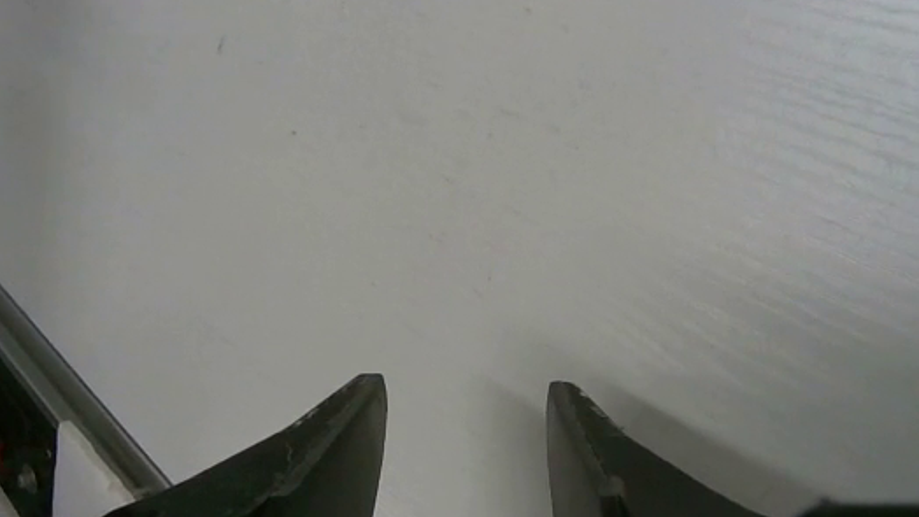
- the metal rail at [60, 391] lateral offset from jaws: 0.246 meters to the left
- the metal rail at [60, 391] approach depth from the gripper tips: 0.136 meters
